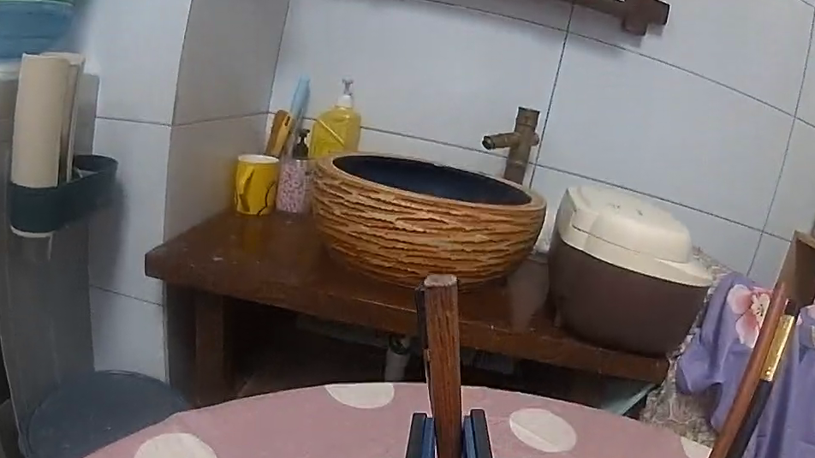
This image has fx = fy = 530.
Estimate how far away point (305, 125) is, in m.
1.045
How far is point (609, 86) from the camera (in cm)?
100.8
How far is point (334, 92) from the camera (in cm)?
102.6
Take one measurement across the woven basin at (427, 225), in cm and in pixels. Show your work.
Physical size ≈ 34.1 cm
Edges: (311, 211), (537, 238)
Apparent size = √((537 - 311)² + (238 - 211)²) = 228 px
